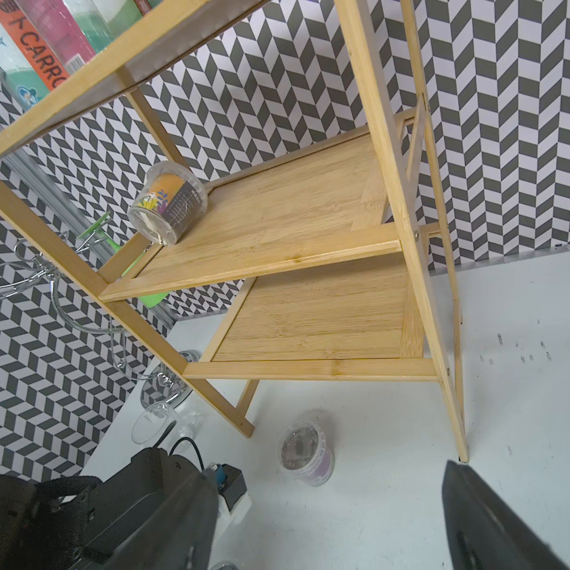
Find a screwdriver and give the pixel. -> Not found.
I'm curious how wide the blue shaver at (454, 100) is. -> Blue shaver not visible.
